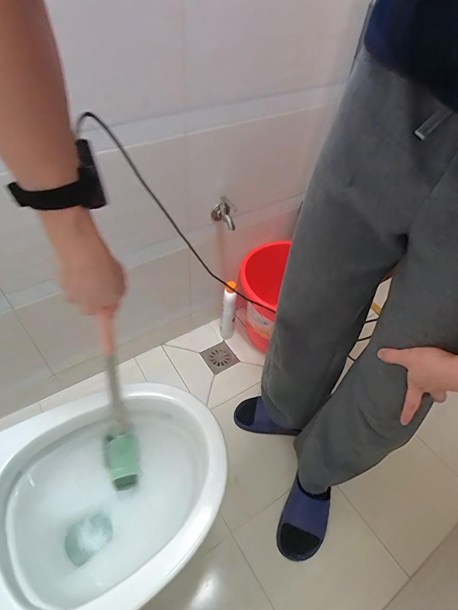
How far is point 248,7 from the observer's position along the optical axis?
2.197ft

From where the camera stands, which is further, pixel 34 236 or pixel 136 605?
pixel 34 236

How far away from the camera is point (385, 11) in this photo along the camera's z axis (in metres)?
0.39

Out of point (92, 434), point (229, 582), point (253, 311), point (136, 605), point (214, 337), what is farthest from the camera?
point (214, 337)

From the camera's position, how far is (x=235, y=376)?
112.1 cm

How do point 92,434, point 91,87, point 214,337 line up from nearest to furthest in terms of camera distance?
1. point 91,87
2. point 92,434
3. point 214,337

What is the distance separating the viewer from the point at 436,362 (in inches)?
17.65

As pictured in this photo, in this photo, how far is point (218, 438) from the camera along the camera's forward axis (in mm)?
600

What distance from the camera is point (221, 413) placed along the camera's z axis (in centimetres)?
103.5

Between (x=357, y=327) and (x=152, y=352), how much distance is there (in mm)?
695

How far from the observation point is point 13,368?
896 millimetres

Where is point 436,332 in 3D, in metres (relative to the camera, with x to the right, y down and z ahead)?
(0.278, 0.037, 0.471)

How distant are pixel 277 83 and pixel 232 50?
133mm

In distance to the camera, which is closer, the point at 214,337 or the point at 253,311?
the point at 253,311

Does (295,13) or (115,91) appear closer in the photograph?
(115,91)

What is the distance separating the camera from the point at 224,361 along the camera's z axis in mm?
1163

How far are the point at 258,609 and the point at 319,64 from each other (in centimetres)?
122.7

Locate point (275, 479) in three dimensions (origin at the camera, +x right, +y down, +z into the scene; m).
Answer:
(0.122, 0.457, 0.922)

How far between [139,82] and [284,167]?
48.8 cm

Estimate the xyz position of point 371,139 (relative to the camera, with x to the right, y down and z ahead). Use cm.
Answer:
(17.5, -20.5, 43.3)

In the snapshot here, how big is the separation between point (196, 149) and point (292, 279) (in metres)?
0.37

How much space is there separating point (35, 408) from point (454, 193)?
112.2 cm

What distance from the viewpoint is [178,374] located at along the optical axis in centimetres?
112.5
